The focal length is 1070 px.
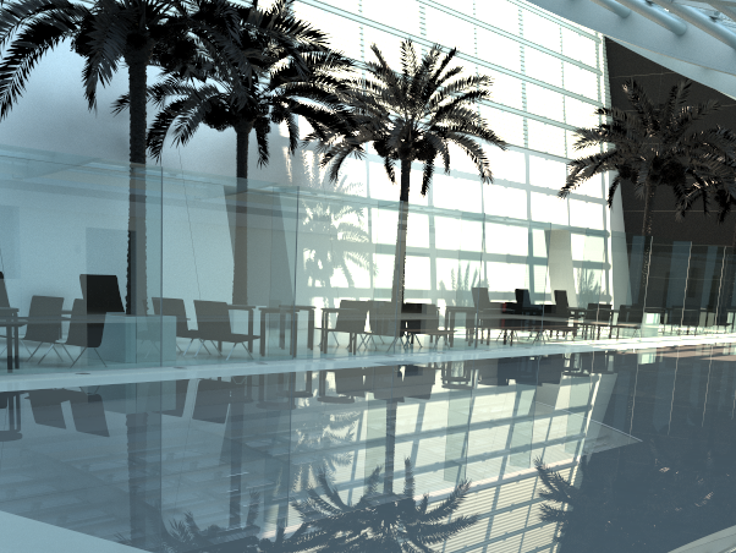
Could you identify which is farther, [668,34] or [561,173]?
[561,173]

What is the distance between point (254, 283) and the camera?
16412mm

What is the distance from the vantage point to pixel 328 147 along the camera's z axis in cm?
2622

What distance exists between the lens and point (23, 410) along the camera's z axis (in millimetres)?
10211

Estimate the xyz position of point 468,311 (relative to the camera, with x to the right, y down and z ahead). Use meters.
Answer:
(1.98, 0.69, 21.49)

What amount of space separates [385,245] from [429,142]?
812 cm

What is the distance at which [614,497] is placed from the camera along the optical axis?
7.28m

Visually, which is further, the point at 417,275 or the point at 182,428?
the point at 417,275

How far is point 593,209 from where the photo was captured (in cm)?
4170

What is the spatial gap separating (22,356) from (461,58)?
24.5 meters

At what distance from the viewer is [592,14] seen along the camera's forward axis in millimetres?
17970

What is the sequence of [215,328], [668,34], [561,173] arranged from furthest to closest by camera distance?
1. [561,173]
2. [668,34]
3. [215,328]

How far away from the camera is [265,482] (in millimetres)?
7198

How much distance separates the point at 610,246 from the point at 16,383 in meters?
17.5

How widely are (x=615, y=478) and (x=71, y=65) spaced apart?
17.3 metres

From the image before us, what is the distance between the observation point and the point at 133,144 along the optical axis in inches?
628

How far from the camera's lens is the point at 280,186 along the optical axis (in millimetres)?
16820

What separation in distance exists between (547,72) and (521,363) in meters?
22.7

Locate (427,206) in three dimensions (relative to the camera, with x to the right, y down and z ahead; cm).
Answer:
(106, -120, 2009)

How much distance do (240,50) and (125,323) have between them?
377 cm

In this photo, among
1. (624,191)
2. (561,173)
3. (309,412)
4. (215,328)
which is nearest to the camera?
(309,412)

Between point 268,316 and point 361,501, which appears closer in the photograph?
point 361,501

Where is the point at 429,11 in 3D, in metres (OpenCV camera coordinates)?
(1.78, -7.51, 34.17)
